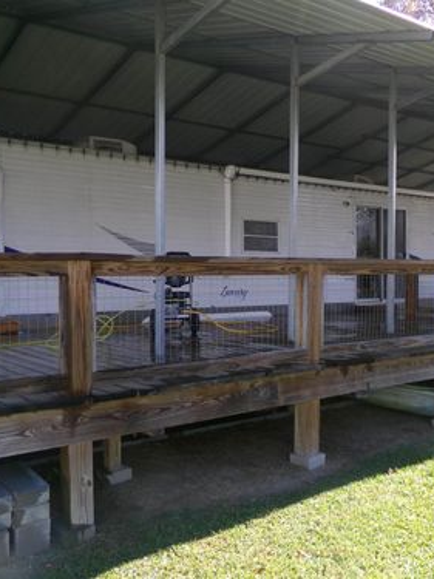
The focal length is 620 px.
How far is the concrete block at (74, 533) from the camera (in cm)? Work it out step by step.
Opposite edges: (51, 533), (95, 535)
True size: about 26.8 cm
Size in the image = sqrt((95 - 51)^2 + (535 - 533)^2) = 44 px
Depth = focal length * true size / size in the image = 620 * 26.8 / 44 = 377.6 cm
